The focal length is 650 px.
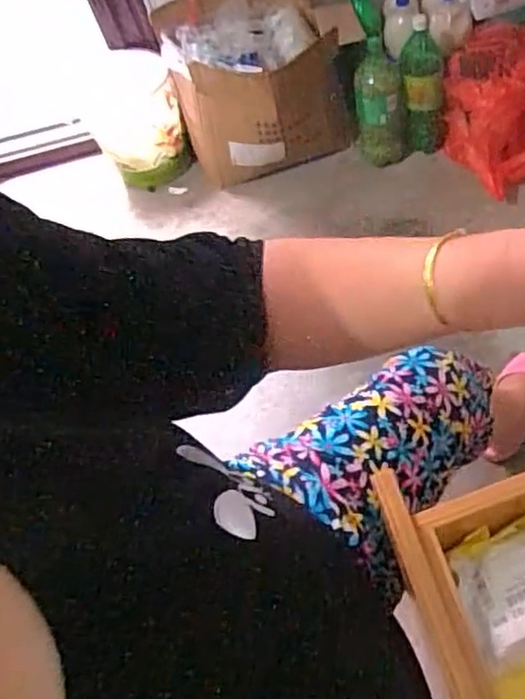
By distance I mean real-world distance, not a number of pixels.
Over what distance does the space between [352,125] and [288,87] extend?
243 mm

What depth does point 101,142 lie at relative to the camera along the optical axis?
162.9cm

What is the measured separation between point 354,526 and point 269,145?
1055mm

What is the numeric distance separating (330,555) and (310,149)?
1.100 m

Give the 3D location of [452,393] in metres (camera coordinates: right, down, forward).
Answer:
(0.209, 0.046, 0.691)

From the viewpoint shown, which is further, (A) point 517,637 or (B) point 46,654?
(A) point 517,637

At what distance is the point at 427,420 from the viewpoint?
666 millimetres

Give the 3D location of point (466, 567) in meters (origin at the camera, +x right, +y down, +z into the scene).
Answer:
(0.176, 0.182, 0.553)

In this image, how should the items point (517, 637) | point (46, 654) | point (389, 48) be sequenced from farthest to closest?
point (389, 48)
point (517, 637)
point (46, 654)

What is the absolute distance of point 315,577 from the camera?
0.536 m

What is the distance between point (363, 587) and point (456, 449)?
0.718ft

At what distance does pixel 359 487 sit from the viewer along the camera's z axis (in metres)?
0.594

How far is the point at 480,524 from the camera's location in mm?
552

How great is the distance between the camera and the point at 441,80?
1311 mm

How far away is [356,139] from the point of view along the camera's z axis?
1.463 meters

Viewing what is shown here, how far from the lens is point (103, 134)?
1.622 meters

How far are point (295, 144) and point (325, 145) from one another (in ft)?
0.236

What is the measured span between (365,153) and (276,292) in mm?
1183

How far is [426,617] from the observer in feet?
1.624

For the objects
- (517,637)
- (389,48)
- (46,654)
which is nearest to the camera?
(46,654)

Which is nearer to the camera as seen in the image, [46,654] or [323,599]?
[46,654]

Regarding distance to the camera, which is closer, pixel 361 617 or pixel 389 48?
pixel 361 617

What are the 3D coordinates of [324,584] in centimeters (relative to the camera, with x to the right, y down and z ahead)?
(5.4, 18.2, 53.6)
